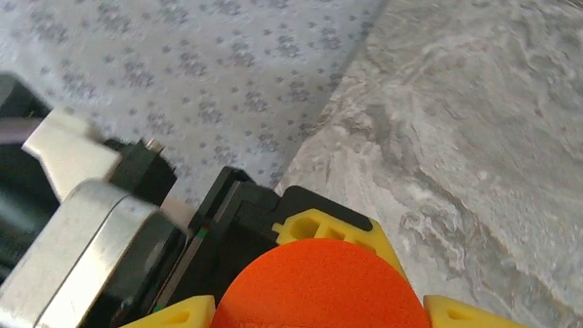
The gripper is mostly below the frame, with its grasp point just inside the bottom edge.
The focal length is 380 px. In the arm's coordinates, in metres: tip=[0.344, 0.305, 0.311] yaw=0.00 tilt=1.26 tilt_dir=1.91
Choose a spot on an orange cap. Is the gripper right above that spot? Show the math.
Orange cap: pixel (319, 327)
Where the gripper would land: (318, 318)
Offset right in the picture ≈ 0.010 m
Offset up in the picture ≈ -0.006 m
Picture right, in the arm's axes = (cos(yaw), sin(yaw)) = (cos(0.00), sin(0.00)) = (1.000, 0.000)
Picture up, in the arm's axes = (-sin(yaw), cos(yaw)) = (0.000, 1.000)
Move = offset right × picture right + offset up × picture up = 0.010 × (1.000, 0.000) + (-0.006) × (0.000, 1.000) = (0.010, -0.006) m
New position = tip + move = (0.344, 0.305) + (0.010, -0.006) = (0.354, 0.299) m
Distance to move = √(0.010² + (-0.006)²) = 0.012 m
Lined up (within 0.02 m)? 0.012 < 0.02, so yes
